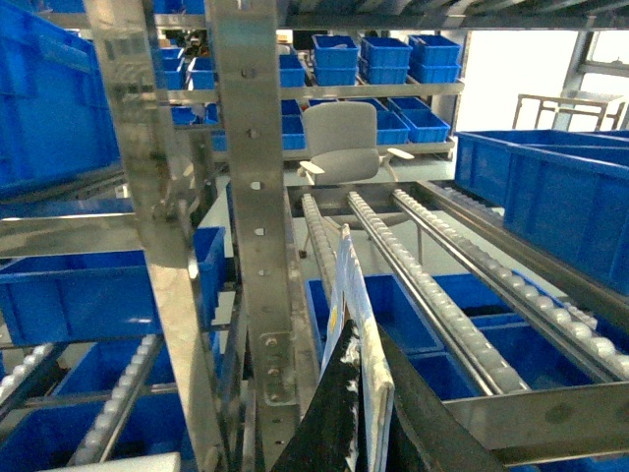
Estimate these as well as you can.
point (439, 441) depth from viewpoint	0.062 m
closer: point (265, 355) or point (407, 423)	point (407, 423)
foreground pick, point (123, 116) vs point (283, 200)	point (123, 116)
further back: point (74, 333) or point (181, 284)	point (74, 333)
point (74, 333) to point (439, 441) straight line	1.038 m
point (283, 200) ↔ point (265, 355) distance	0.190 m
